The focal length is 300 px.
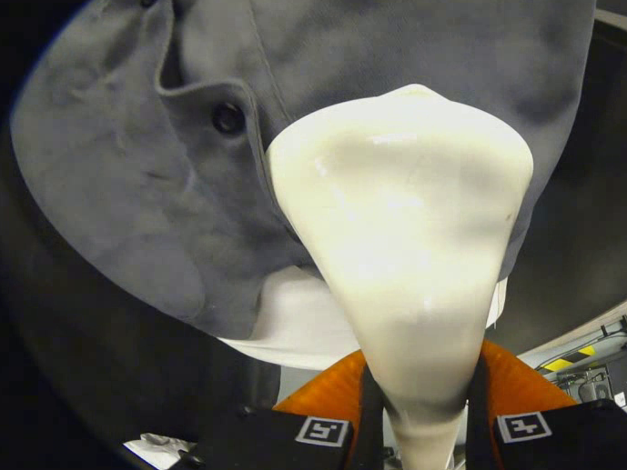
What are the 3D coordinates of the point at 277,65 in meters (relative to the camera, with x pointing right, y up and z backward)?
(-0.025, 0.087, -0.117)

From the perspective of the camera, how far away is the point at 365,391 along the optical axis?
9.9cm

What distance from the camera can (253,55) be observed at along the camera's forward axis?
0.114 meters

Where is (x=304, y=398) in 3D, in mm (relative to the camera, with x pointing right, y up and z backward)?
(-10, -69, -97)

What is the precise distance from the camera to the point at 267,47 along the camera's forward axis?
111 millimetres

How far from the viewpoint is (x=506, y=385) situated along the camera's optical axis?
7.9cm

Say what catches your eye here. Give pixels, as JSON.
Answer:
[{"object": "grey buttoned shirt", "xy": [344, 24]}, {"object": "cream-white garment steamer", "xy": [402, 251]}, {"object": "dark button", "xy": [227, 120]}, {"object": "white garment hem", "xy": [288, 322]}]

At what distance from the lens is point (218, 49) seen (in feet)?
0.367

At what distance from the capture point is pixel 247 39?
108 millimetres

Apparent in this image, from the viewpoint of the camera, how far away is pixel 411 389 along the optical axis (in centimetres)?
9.8

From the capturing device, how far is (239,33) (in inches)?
4.18
